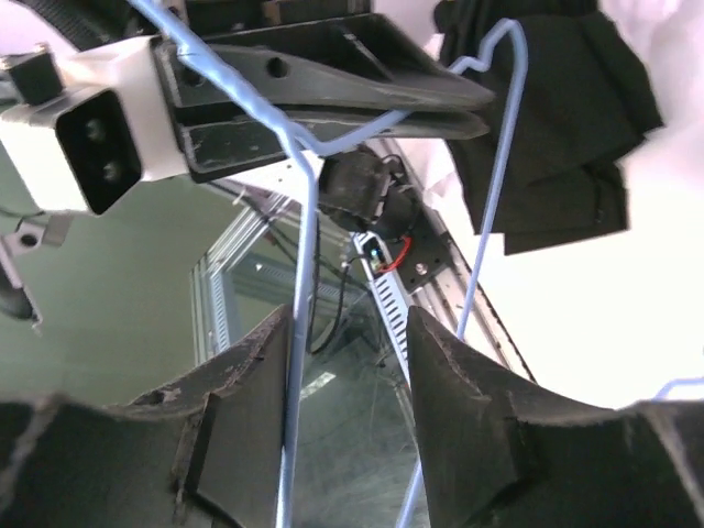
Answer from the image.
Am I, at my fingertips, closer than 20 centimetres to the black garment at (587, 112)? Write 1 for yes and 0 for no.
0
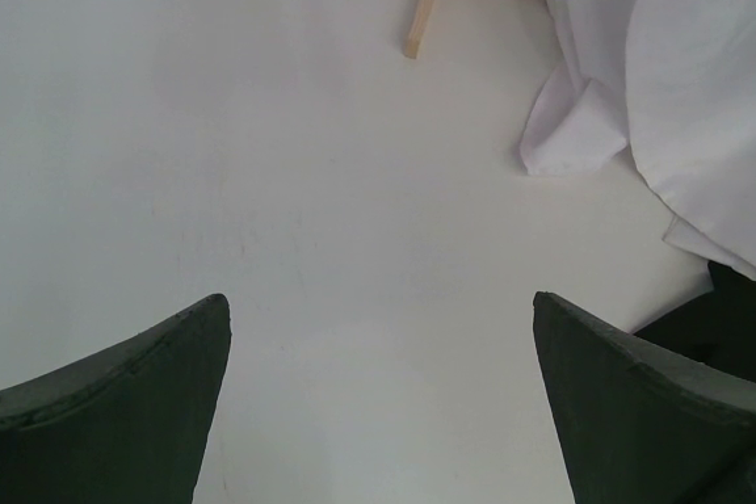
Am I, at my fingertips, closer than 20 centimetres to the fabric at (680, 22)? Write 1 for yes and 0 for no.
0
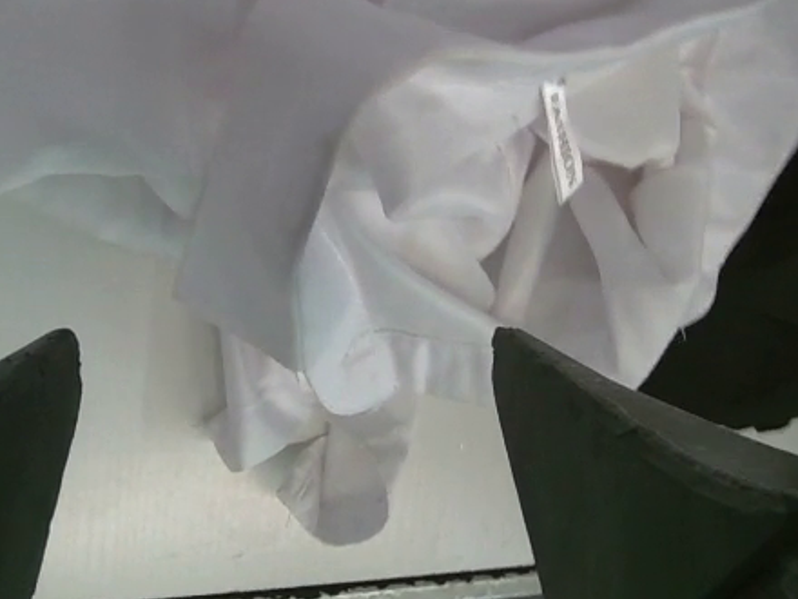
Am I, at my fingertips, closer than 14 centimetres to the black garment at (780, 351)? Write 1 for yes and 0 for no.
0
